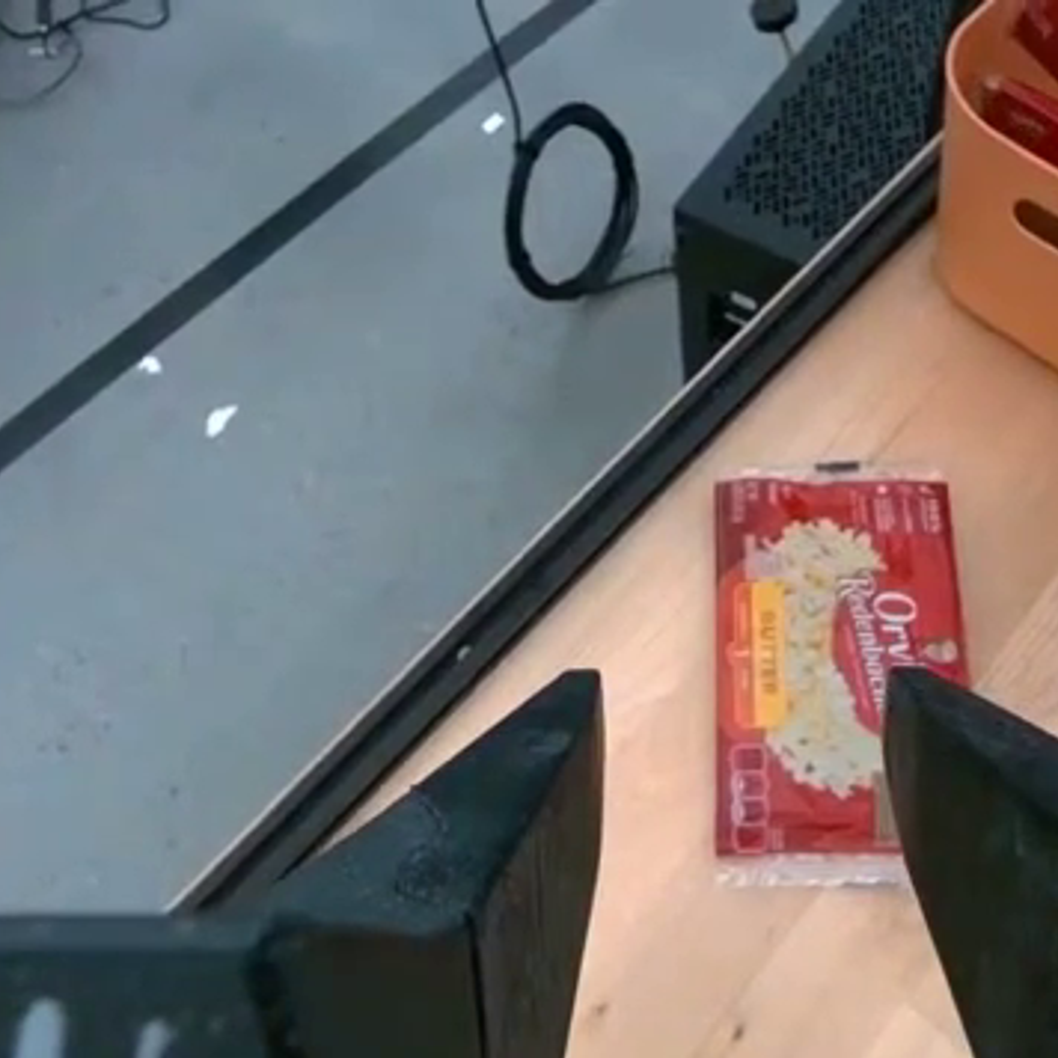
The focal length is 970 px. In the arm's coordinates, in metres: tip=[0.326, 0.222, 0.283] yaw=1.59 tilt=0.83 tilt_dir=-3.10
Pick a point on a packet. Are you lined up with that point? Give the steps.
Packet: at (839, 607)
Where the gripper would land if it went straight down: (729, 947)
Gap right in the image ≈ 0.048 m
Gap up in the image ≈ 0.129 m
Image right, in the arm's axes = (cos(yaw), sin(yaw)) = (cos(1.59), sin(1.59)) = (-0.019, 1.000)
Image up, in the arm's axes = (-sin(yaw), cos(yaw)) = (-1.000, -0.019)
Move = gap right × image right + gap up × image up = 0.048 × (-0.019, 1.000) + 0.129 × (-1.000, -0.019) = (-0.130, 0.046) m
New position = tip + move = (0.326, 0.222) + (-0.130, 0.046) = (0.196, 0.268) m
Distance to move = √((-0.130)² + 0.046²) = 0.138 m
Lined up (within 0.02 m)? 0.138 ≥ 0.02, so no
